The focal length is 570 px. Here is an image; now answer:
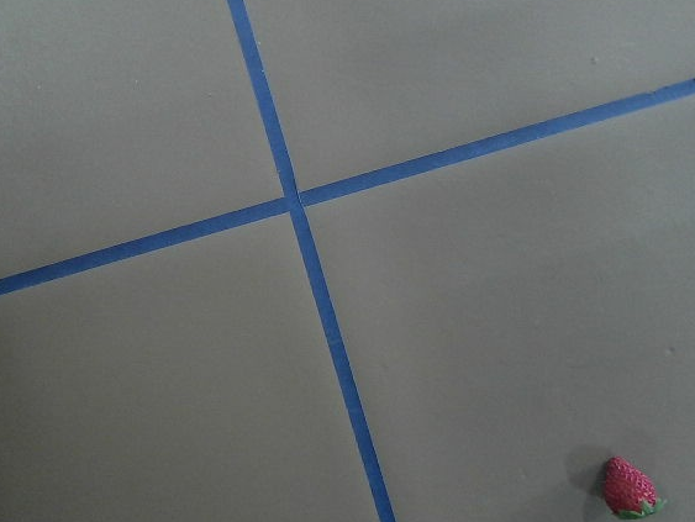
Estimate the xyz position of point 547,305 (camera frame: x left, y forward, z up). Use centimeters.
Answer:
(-12.8, 36.7, -2.8)

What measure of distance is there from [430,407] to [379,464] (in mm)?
49

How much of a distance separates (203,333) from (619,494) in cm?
27.7

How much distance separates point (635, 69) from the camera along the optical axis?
0.362 meters

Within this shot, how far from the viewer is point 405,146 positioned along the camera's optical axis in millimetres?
364

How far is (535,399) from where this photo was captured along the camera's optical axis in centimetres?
37.0

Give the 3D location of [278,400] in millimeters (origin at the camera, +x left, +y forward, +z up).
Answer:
(44, 370, -90)

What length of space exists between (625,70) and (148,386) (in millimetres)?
364

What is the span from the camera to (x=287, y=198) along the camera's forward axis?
0.365 metres

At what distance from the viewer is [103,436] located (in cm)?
37.0

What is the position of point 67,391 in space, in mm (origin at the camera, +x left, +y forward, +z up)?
(180, 369, -84)

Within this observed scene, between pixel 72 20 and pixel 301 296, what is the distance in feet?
0.742

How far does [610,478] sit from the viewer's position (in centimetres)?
36.0

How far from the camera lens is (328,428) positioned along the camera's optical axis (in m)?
0.370

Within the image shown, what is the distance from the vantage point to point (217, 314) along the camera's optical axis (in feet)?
1.206

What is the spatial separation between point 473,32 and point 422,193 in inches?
4.16

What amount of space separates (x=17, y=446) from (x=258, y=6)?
321 mm

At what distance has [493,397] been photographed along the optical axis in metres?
0.370
